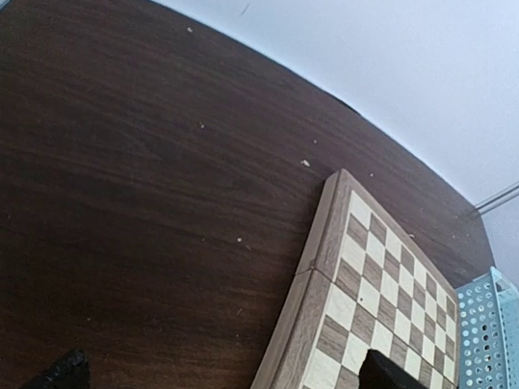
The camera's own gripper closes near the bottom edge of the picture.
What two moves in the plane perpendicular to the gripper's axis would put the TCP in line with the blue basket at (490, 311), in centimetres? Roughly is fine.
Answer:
36 cm to the right and 18 cm down
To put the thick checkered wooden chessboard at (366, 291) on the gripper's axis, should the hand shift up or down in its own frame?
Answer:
down
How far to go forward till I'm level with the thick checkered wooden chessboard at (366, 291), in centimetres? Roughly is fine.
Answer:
15 cm
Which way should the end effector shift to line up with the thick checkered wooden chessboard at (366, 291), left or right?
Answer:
right
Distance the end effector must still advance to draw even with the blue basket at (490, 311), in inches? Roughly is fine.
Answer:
7 in
